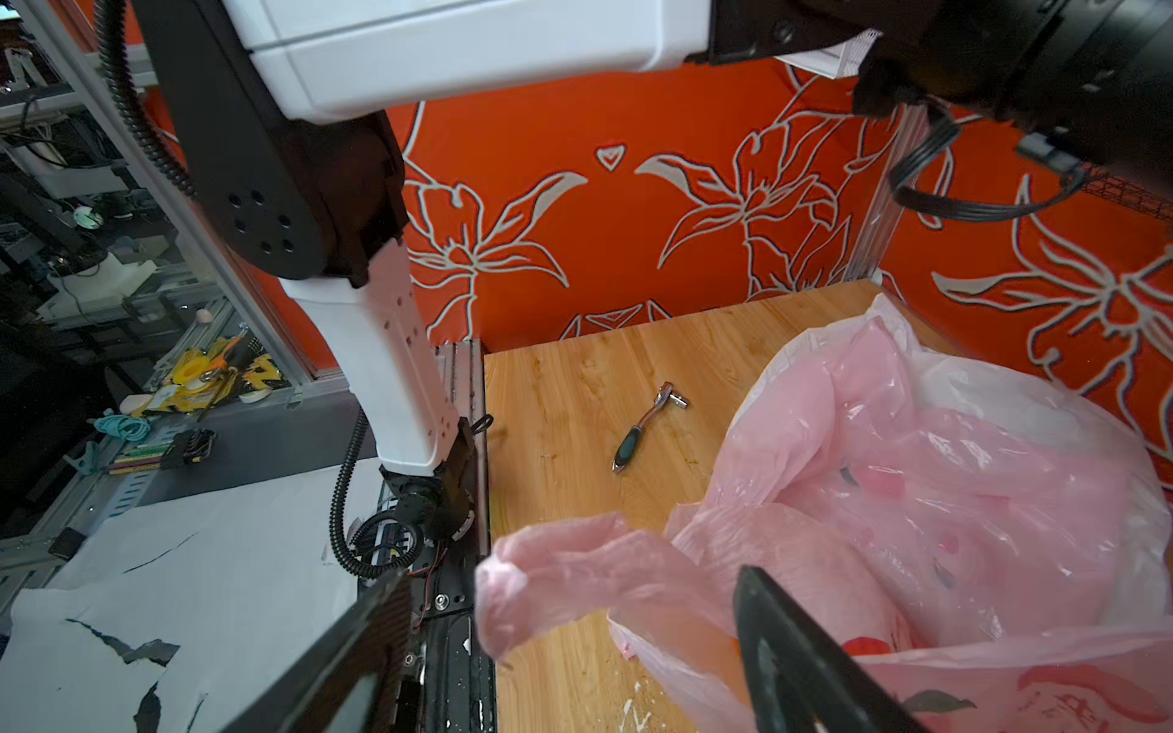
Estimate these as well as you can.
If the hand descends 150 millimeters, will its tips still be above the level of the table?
Yes.

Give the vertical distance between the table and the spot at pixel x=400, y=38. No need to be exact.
~436 millimeters.

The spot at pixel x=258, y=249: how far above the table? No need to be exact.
~361 millimeters.

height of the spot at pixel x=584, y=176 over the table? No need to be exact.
~233 millimeters.

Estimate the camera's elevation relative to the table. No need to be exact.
~454 millimeters.

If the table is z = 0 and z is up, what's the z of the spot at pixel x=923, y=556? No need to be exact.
~22 millimeters.

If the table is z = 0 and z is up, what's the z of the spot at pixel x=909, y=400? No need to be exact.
~78 millimeters.

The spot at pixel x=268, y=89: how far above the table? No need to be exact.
~425 millimeters.

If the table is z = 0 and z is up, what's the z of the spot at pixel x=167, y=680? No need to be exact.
~0 millimeters.

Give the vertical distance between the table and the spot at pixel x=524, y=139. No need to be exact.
~290 millimeters.

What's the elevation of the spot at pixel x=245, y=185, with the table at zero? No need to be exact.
~391 millimeters.

